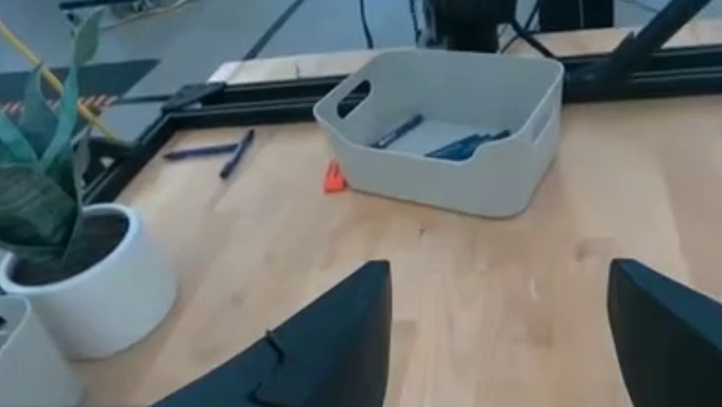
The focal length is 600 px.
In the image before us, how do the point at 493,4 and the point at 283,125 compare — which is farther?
the point at 283,125

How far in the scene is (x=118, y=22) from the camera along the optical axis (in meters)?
4.153

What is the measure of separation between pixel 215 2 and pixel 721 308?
4.317 meters

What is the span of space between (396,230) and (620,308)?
400 millimetres

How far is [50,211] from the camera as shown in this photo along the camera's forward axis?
1.371 ft

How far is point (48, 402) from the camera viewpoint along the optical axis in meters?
0.405

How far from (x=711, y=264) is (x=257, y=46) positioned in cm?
306.0

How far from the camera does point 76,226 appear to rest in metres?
0.436

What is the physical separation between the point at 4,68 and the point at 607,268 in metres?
4.244

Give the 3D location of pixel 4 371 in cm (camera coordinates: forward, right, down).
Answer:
(37.2, -20.1, 9.5)

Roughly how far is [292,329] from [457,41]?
1.841ft

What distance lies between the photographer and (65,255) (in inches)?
17.65

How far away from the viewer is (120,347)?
46.4 centimetres

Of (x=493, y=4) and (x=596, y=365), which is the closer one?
(x=596, y=365)

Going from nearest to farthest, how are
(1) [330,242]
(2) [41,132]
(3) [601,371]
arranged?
(3) [601,371], (2) [41,132], (1) [330,242]

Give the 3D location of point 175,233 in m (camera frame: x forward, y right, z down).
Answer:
(0.567, -0.165, 0.027)

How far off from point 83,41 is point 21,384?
0.696 ft

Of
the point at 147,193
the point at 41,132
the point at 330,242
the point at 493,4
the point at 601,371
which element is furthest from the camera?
the point at 147,193

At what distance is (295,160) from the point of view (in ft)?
2.036

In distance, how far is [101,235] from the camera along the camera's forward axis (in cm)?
47.9

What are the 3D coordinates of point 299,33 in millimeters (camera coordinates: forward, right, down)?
(3207, -316, -902)

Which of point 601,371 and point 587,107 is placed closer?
point 601,371

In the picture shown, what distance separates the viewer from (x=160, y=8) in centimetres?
422.2
